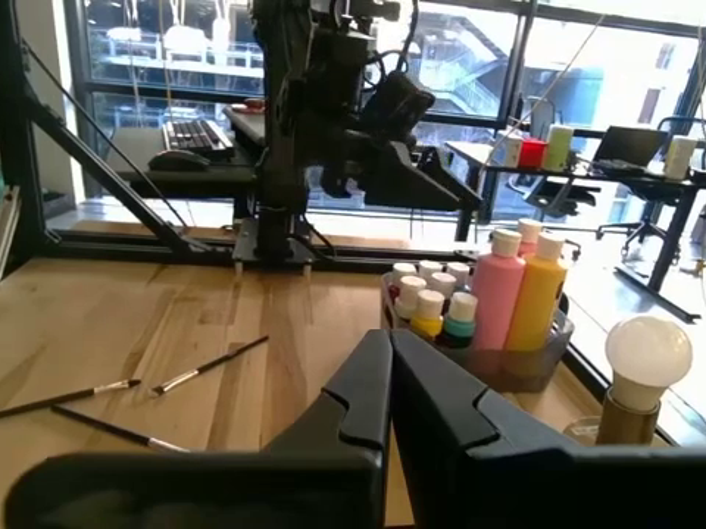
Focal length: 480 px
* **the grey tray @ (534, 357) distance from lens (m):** 0.50
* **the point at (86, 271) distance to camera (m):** 0.68
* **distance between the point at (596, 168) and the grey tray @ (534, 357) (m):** 2.31
